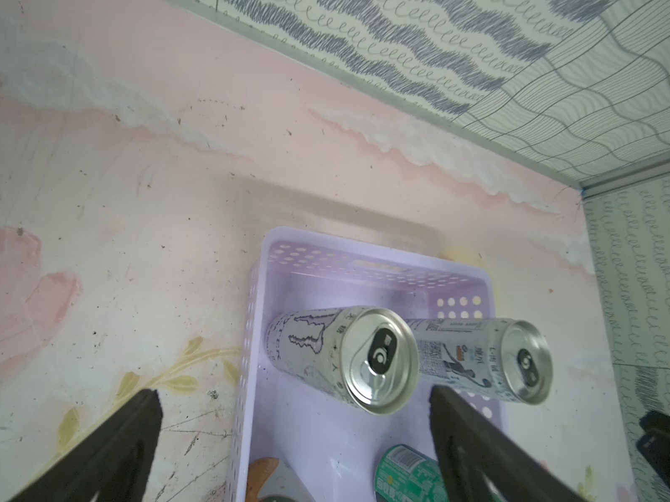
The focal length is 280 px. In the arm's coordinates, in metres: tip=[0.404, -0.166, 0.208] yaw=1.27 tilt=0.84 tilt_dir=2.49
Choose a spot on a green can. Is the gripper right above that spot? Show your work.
Green can: pixel (409, 480)
Where the gripper would land: (221, 363)
Gap right in the image ≈ 0.169 m
Gap up in the image ≈ -0.095 m
Image right, in the arm's axes = (cos(yaw), sin(yaw)) = (cos(1.27), sin(1.27)) = (0.296, 0.955)
Image up, in the arm's axes = (-sin(yaw), cos(yaw)) = (-0.955, 0.296)
Move = gap right × image right + gap up × image up = 0.169 × (0.296, 0.955) + (-0.095) × (-0.955, 0.296) = (0.141, 0.133) m
Goal = tip + move = (0.404, -0.166) + (0.141, 0.133) = (0.545, -0.033) m
Distance to move = √(0.141² + 0.133²) = 0.194 m
Lined up (within 0.02 m)? 0.194 ≥ 0.02, so no
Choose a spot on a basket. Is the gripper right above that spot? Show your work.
Basket: pixel (312, 270)
Where the gripper would land: (221, 363)
Gap right in the image ≈ 0.088 m
Gap up in the image ≈ 0.087 m
Image right, in the arm's axes = (cos(yaw), sin(yaw)) = (cos(1.27), sin(1.27)) = (0.296, 0.955)
Image up, in the arm's axes = (-sin(yaw), cos(yaw)) = (-0.955, 0.296)
Move = gap right × image right + gap up × image up = 0.088 × (0.296, 0.955) + 0.087 × (-0.955, 0.296) = (-0.057, 0.110) m
Goal = tip + move = (0.404, -0.166) + (-0.057, 0.110) = (0.347, -0.056) m
Distance to move = √((-0.057)² + 0.110²) = 0.124 m
Lined up (within 0.02 m)? 0.124 ≥ 0.02, so no
